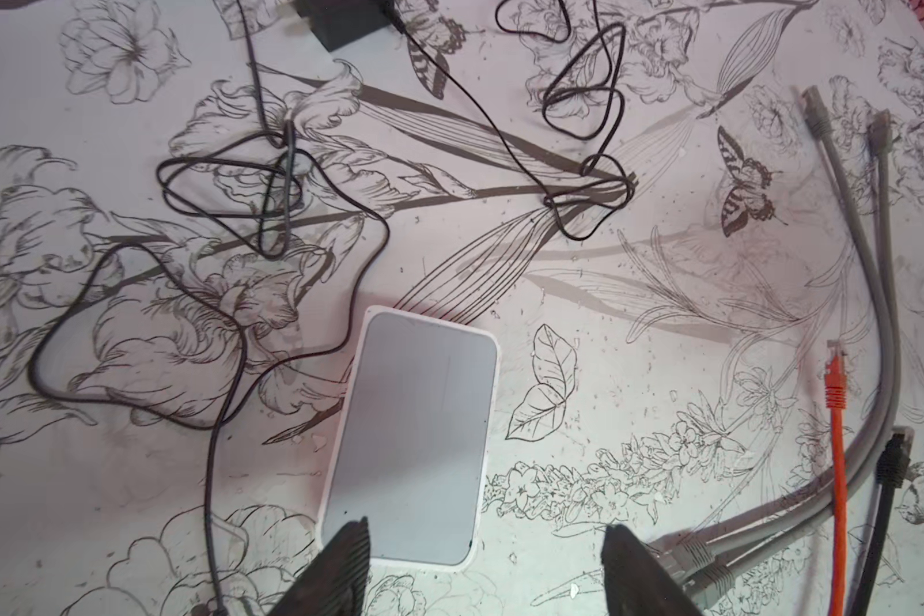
[request] After swapping the positions of the orange plug located at 833,377 and the white switch located at 416,443 in an editor, which side of the orange plug located at 833,377 is the white switch located at 416,443 on, left or right?
[reply] right
[request] To have a horizontal scan of the image reach the orange plug located at 833,377 only after the white switch located at 416,443, should it begin at the left or right edge?
[reply] left
